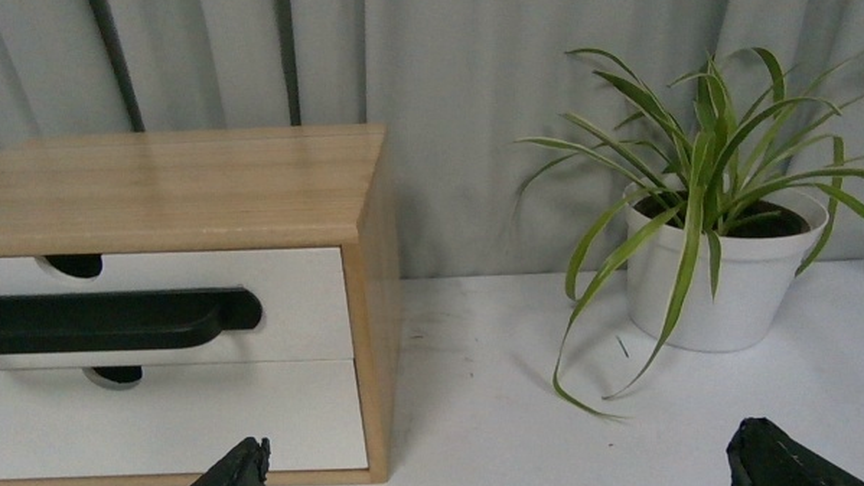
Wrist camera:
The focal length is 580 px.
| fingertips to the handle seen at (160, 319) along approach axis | 22 cm |
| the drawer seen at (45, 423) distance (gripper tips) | 43 cm |
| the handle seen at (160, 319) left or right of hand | Left |
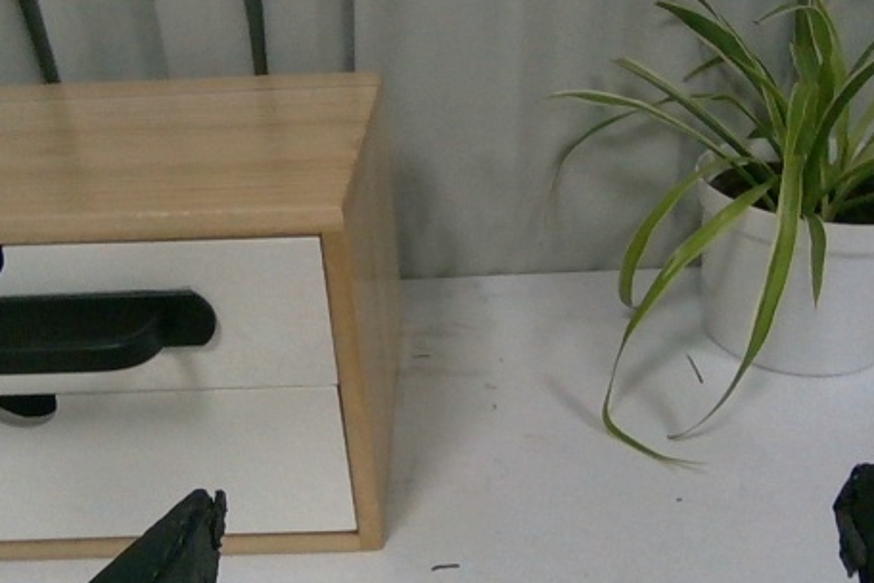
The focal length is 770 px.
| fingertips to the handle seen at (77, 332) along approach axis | 22 cm |
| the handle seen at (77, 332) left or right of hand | Left |
